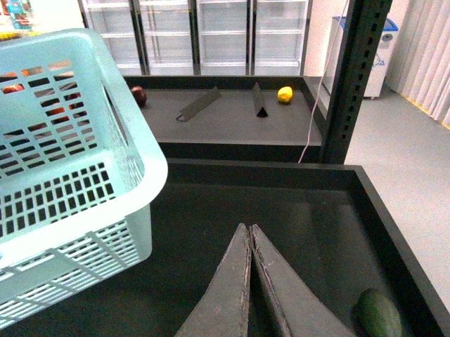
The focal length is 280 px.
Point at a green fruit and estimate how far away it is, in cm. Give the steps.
Pixel: (380, 313)
Opposite edges: (355, 312), (398, 312)
Size in the image = 398 - 355 = 43 px
Physical size ≈ 6.7 cm
Depth = focal length * physical size / size in the image = 280 * 6.7 / 43 = 43.6 cm
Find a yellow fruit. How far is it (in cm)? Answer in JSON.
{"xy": [285, 95], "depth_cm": 126.4}
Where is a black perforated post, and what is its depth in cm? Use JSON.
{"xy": [355, 78], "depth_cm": 63.0}
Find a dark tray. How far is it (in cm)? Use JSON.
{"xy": [394, 232], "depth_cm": 54.6}
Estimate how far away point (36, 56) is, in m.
0.334
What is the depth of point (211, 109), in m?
1.223
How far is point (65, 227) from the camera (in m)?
0.177
